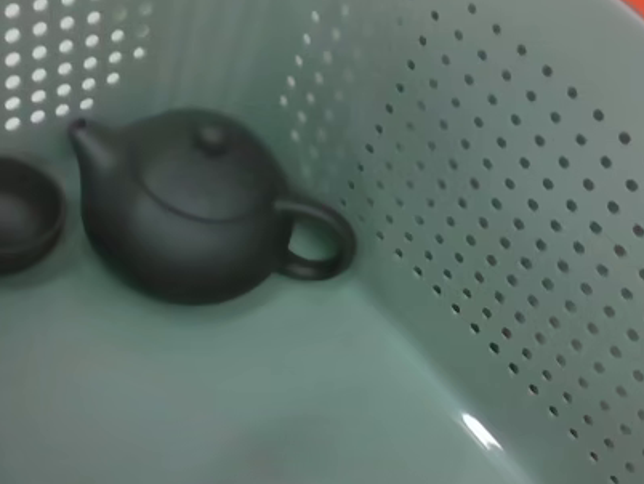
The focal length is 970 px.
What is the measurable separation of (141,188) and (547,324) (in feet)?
0.492

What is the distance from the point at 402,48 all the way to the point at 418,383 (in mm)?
133

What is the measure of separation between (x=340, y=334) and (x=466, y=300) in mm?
57

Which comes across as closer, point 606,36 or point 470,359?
point 606,36

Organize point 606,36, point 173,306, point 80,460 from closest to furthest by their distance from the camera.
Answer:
point 606,36 → point 80,460 → point 173,306

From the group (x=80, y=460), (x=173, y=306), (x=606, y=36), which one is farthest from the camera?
(x=173, y=306)

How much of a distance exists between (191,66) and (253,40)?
27 mm

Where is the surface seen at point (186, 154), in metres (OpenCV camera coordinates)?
(-0.050, -0.032, 0.355)

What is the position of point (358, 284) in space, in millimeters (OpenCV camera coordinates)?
(15, 18, 403)

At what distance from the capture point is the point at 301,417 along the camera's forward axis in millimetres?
361

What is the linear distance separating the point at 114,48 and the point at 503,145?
0.148 meters

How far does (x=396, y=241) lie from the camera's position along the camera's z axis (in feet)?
1.229

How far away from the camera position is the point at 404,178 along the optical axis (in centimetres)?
35.8

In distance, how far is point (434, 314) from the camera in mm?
375

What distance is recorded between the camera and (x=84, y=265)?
0.374 m

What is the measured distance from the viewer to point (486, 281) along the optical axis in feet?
1.143

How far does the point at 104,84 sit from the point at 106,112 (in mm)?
14

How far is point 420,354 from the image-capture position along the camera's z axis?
0.391m

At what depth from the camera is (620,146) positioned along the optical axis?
11.30 inches

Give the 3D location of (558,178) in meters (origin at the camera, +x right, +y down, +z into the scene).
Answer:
(0.073, -0.019, 0.307)

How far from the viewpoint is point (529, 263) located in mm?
333

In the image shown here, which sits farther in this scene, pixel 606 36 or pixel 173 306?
pixel 173 306

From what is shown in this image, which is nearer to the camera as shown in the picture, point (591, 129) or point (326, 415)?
point (591, 129)
